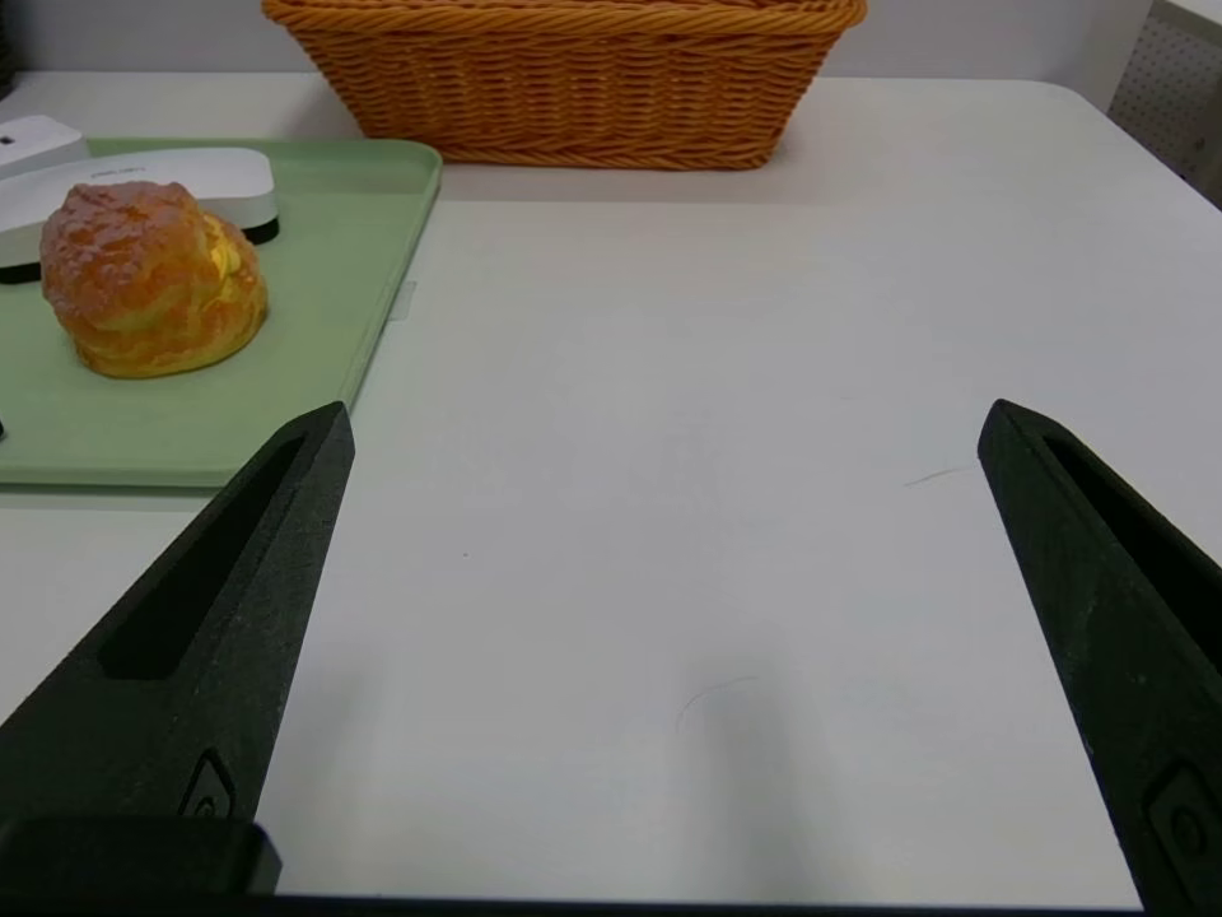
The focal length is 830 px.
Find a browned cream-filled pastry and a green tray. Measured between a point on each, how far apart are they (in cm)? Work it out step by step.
Browned cream-filled pastry: at (153, 282), depth: about 28.3 cm
Green tray: at (169, 431), depth: about 28.4 cm
Gap in the image plane: about 5.2 cm
Depth gap = 28.4 - 28.3 = 0.1 cm
Straight-line distance = sqrt(gap in the image plane^2 + depth gap^2) = sqrt(5.2^2 + 0.1^2) = 5.2 cm
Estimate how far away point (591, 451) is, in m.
0.28
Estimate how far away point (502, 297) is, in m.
0.35
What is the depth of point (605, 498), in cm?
26.2
